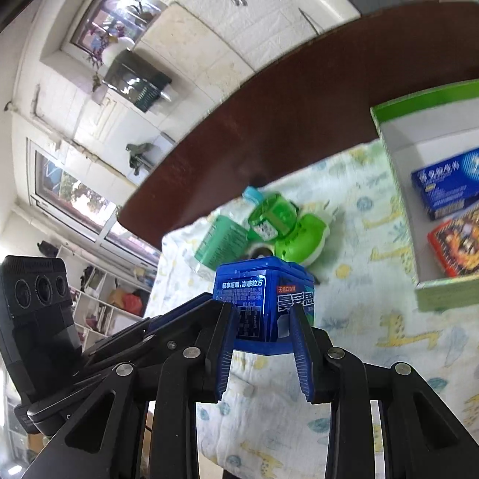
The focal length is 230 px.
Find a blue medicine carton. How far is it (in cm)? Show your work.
Position in the image: (264, 288)
Edges: (263, 257), (263, 354)
Apparent size = 354 − 257 = 97 px
Actual size ≈ 5.2 cm
Depth = focal length × actual size ÷ apparent size = 230 × 5.2 ÷ 97 = 12.3 cm
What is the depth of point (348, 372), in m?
0.07
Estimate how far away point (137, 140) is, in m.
0.84
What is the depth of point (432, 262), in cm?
15.4
